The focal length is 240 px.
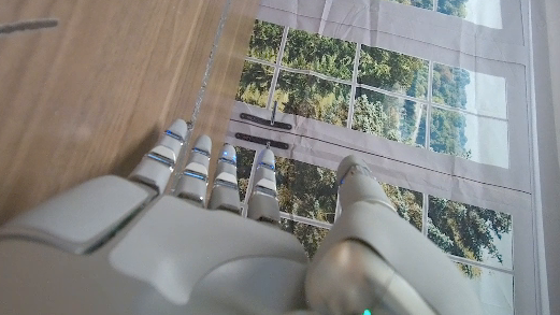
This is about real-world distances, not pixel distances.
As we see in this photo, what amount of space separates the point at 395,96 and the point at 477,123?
21.7cm

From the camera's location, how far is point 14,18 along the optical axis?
67 mm

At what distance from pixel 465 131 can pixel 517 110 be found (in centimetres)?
15.9

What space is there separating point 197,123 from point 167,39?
12.9cm

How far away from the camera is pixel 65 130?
95 mm

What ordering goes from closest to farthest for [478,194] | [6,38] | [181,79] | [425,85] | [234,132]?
1. [6,38]
2. [181,79]
3. [234,132]
4. [478,194]
5. [425,85]

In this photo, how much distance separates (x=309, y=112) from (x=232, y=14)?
0.942 ft

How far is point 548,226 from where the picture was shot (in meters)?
0.59

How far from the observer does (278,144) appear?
0.56m

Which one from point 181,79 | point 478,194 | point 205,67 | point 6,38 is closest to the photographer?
point 6,38

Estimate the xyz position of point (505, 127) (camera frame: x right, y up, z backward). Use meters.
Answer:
(0.568, 0.071, -0.640)

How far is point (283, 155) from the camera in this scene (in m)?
0.55

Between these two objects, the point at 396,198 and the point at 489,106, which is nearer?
the point at 396,198

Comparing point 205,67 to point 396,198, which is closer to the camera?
point 205,67

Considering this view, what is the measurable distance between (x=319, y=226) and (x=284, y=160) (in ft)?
0.50

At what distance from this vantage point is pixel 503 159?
61.9cm

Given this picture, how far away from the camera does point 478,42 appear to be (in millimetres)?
696

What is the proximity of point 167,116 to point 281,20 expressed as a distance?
553mm

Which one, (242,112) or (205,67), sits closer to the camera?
(205,67)

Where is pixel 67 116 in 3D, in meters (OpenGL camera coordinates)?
(-0.090, 0.016, -0.095)

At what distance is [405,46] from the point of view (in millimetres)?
665

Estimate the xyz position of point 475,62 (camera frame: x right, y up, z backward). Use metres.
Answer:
(0.528, 0.238, -0.678)

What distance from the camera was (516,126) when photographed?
64.3 cm
